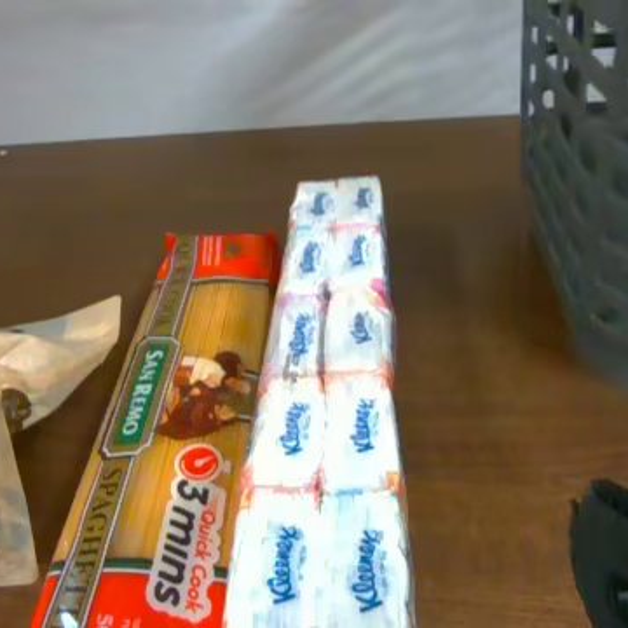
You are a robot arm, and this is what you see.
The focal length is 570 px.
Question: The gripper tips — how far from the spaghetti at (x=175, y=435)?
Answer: Roughly 17.5 centimetres.

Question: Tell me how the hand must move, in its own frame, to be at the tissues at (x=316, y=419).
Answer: 0.7 centimetres right, 5.5 centimetres down and 10.2 centimetres forward.

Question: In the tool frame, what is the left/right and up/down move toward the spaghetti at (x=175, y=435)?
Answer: 5.6 centimetres left and 9.2 centimetres down.

